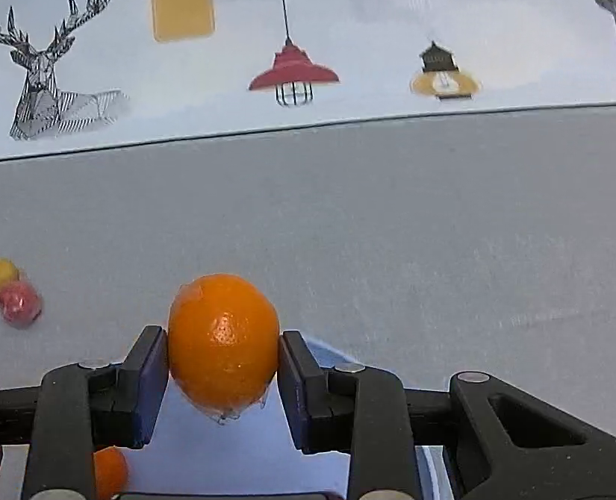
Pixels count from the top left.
- distance camera to the spot at pixel (128,307): 34 centimeters.
- depth order the spot at pixel (145,218) vs the spot at pixel (85,393) - farther: The spot at pixel (145,218).
- depth of the spot at pixel (181,432): 28 centimeters.
- the spot at pixel (180,484) camera range: 26 centimeters.
- the spot at pixel (578,248) z-depth: 35 centimeters.
- the spot at pixel (219,155) distance to camera: 44 centimeters.
- distance between the spot at pixel (128,307) and the spot at pixel (145,218): 8 centimeters.
